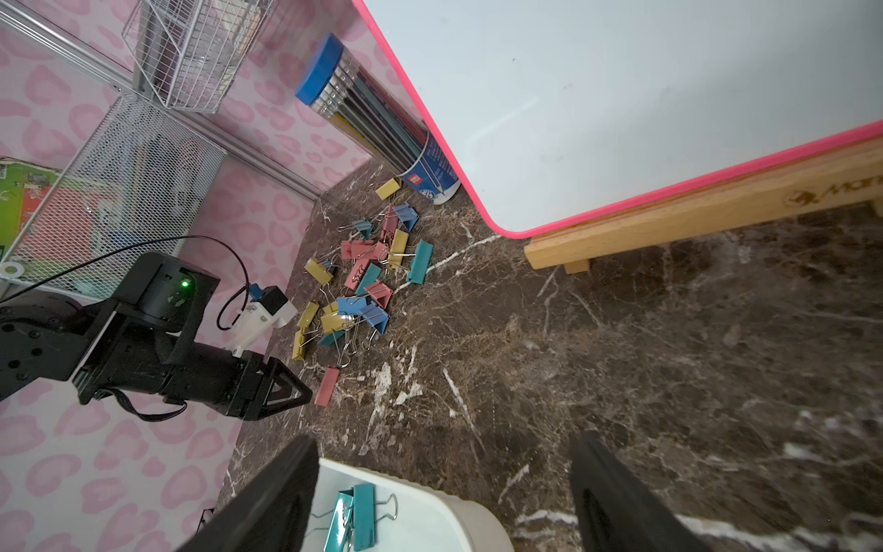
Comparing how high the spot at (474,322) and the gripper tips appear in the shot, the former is higher.
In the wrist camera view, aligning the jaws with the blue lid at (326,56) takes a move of 4.2 inches to the left and 5.2 inches up.
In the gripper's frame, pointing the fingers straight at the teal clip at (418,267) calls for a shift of 1.1 inches to the left and 3.1 inches down.
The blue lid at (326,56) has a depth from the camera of 11.3 inches.
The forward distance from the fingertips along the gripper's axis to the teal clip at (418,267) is 11.7 inches.
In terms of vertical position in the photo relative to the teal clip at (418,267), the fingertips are further down.
